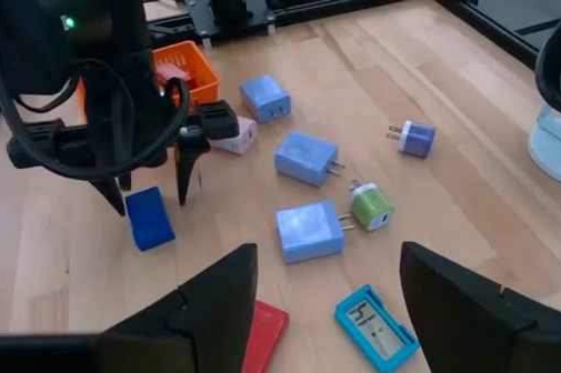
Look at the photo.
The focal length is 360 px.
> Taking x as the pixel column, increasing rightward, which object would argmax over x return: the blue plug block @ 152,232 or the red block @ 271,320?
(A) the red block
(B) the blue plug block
(A)
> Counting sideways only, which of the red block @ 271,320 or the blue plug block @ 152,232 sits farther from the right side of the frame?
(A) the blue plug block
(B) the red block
(A)
